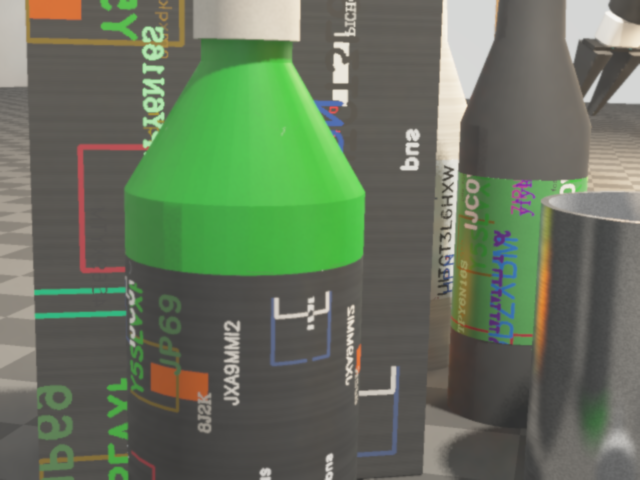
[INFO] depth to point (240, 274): 10.1 inches
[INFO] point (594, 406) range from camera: 13.6 inches
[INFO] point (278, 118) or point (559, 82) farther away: point (559, 82)
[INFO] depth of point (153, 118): 13.9 inches
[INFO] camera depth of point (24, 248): 33.5 inches
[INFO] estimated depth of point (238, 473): 10.5 inches
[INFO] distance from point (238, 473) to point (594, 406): 5.6 inches
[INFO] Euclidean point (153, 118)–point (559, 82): 7.4 inches
